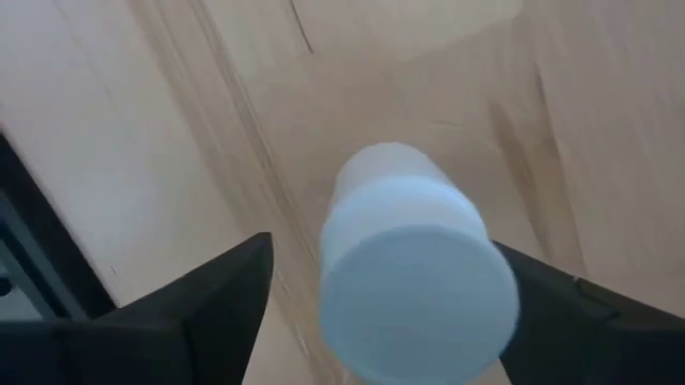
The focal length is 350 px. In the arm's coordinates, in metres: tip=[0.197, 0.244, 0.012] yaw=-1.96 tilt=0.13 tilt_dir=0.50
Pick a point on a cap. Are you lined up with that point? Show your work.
Cap: pixel (471, 267)
Spot straight below the gripper: (375, 210)
Offset right in the picture ≈ 0.018 m
Offset up in the picture ≈ 0.017 m, after correcting for the viewing angle (in raw pixels, the point is below the landing spot)
Picture right, in the arm's axes = (cos(yaw), sin(yaw)) = (cos(-1.96), sin(-1.96)) = (-0.379, -0.925)
Picture up, in the arm's axes = (-sin(yaw), cos(yaw)) = (0.925, -0.379)
Move = offset right · picture right + offset up · picture up = 0.018 · (-0.379, -0.925) + 0.017 · (0.925, -0.379) = (0.009, -0.023) m
Goal = tip + move = (0.197, 0.244) + (0.009, -0.023) = (0.206, 0.221) m
Length of the move = √(0.009² + (-0.023)²) = 0.025 m
Lined up (within 0.02 m)? 0.025 ≥ 0.02, so no
